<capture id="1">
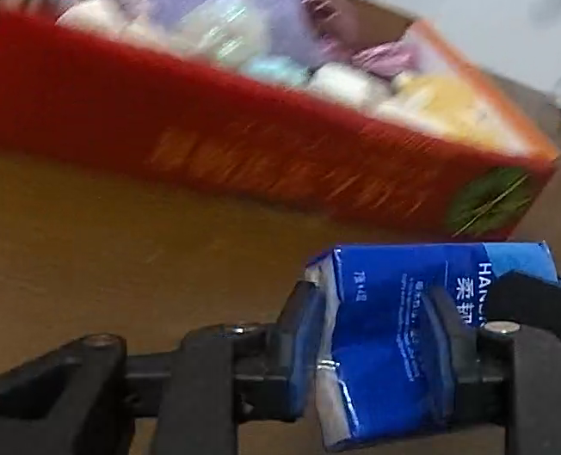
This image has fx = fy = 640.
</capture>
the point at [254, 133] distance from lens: 0.292 metres
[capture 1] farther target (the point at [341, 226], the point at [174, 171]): the point at [341, 226]
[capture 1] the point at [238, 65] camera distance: 0.361 metres
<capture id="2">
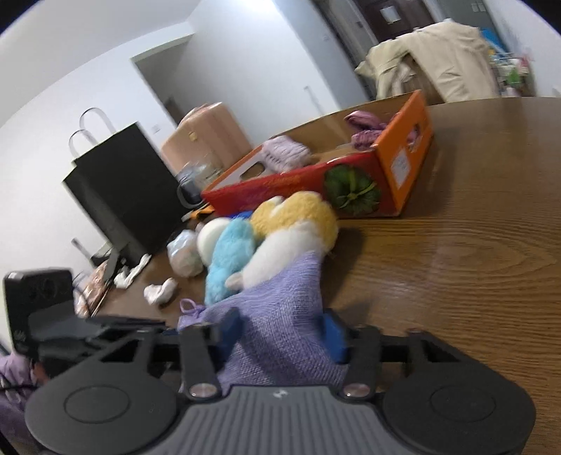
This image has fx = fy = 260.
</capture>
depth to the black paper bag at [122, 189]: 0.551 metres
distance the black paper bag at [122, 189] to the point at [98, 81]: 2.764 metres
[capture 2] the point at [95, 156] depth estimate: 0.493 metres
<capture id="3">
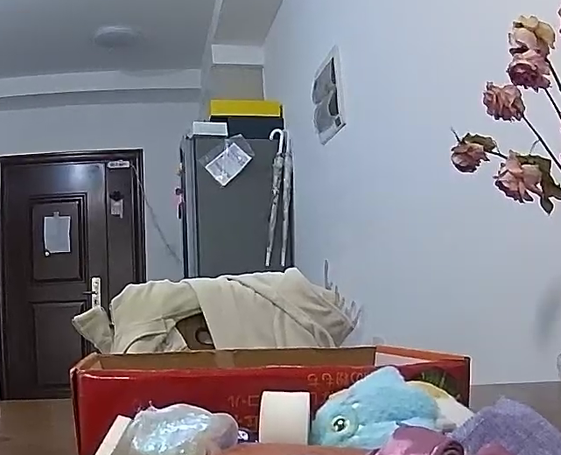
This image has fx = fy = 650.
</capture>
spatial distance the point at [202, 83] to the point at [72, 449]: 4.325 metres
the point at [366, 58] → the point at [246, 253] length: 1.435 metres
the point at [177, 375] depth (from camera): 0.476 metres
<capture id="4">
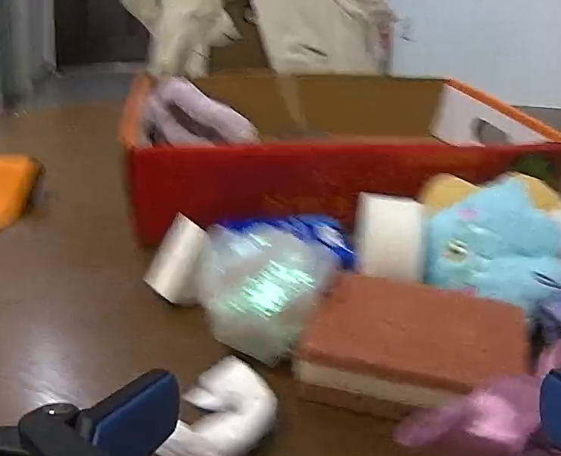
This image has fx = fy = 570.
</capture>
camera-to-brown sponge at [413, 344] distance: 0.237 metres
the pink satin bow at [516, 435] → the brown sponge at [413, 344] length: 0.084 metres
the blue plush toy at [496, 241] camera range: 0.286 metres
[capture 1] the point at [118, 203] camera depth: 0.283 metres
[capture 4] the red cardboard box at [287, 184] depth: 0.366 metres
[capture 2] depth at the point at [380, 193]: 0.210 metres
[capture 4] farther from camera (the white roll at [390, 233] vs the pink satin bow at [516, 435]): the white roll
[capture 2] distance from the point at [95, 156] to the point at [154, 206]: 0.218 metres
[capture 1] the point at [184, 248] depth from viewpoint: 0.280 metres
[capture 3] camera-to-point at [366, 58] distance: 2.278 metres
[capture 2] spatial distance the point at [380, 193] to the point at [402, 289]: 0.090 metres
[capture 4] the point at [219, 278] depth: 0.258 metres
